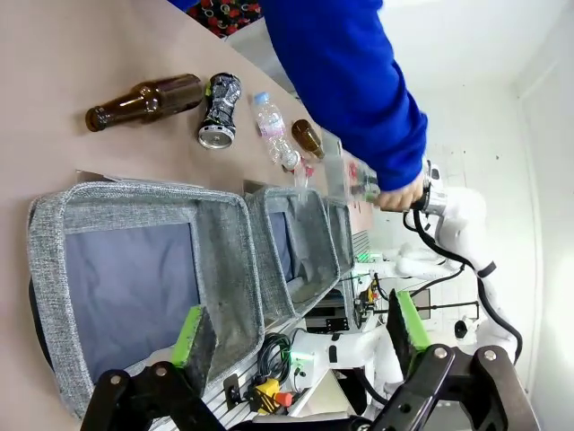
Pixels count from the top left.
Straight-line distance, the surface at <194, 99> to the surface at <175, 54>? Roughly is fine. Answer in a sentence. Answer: The straight-line distance between the surface at <194, 99> and the surface at <175, 54> is 11 cm.
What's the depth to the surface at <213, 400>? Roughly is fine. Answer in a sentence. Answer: The surface at <213, 400> appears at a camera distance of 64 cm.
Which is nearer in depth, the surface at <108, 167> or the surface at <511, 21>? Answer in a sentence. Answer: Comparing the surface at <108, 167> and the surface at <511, 21>, the smaller distance from the camera belongs to the surface at <108, 167>.
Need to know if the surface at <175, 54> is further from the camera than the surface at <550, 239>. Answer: No.
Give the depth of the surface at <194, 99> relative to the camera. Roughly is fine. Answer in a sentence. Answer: The camera's distance to the surface at <194, 99> comes out to 41 cm.
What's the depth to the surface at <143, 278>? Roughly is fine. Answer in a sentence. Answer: The camera's distance to the surface at <143, 278> comes out to 36 cm.
